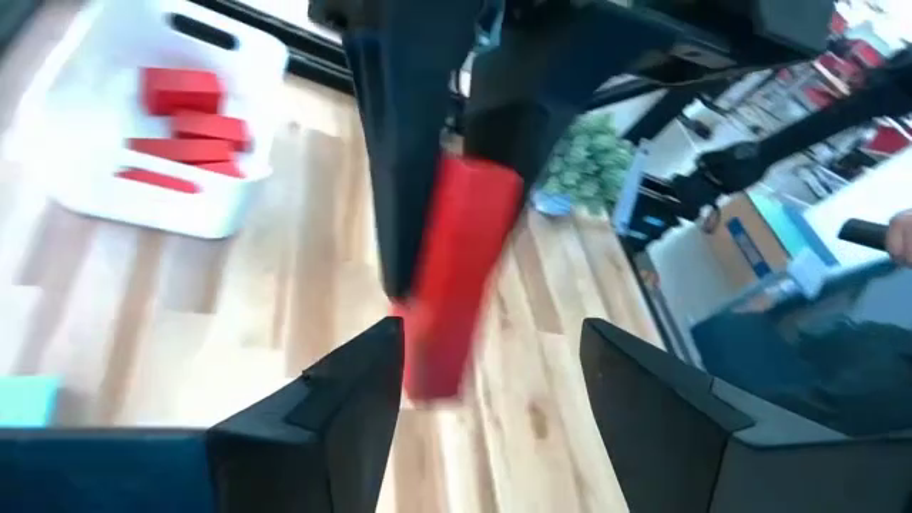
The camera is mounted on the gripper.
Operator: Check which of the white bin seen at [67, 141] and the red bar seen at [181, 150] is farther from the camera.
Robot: Looks like the red bar.
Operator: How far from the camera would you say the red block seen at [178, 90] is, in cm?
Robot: I'd estimate 40.2 centimeters.
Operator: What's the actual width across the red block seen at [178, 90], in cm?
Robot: It's about 3.7 centimeters across.
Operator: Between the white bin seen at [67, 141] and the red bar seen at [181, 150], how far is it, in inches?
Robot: roughly 4.1 inches
